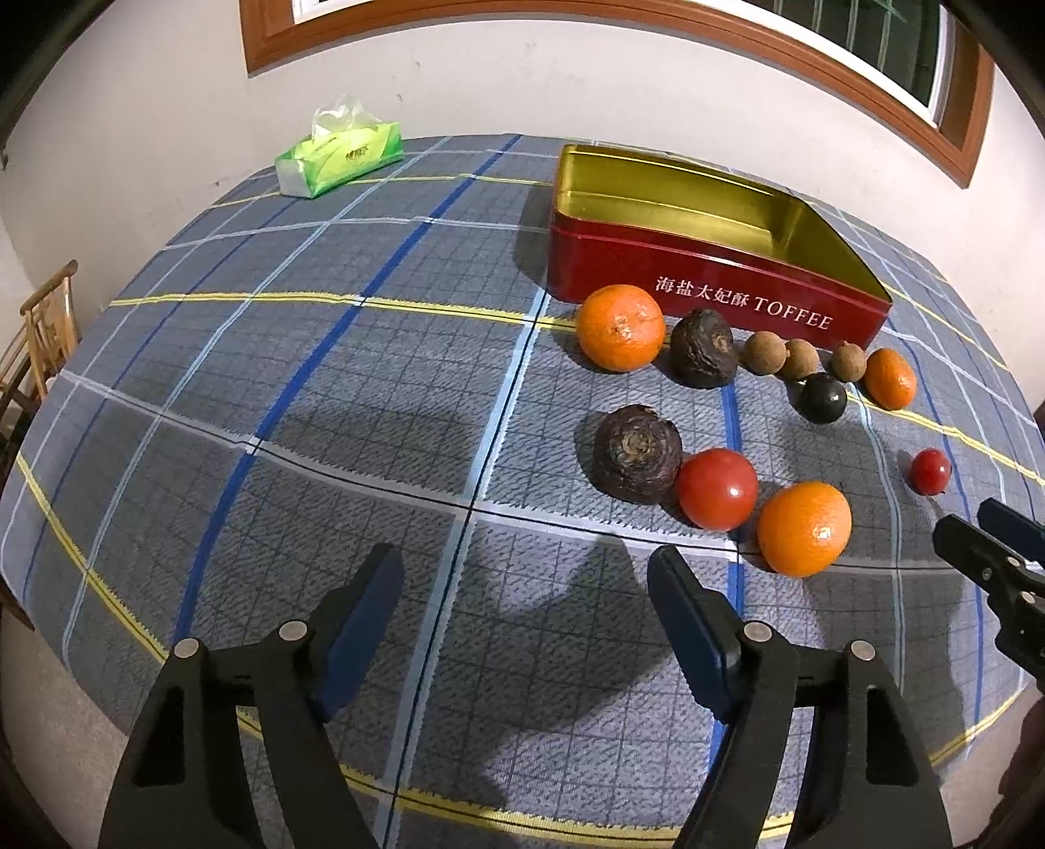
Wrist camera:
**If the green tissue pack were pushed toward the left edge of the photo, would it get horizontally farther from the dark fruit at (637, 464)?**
Yes.

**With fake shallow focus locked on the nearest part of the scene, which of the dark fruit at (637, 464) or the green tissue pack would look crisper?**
The dark fruit.

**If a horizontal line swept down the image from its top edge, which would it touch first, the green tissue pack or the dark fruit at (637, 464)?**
The green tissue pack.

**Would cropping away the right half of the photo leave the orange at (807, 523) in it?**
No.

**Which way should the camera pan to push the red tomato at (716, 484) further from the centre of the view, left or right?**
Left.

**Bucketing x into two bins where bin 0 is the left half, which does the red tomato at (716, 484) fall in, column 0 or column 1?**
Column 1.

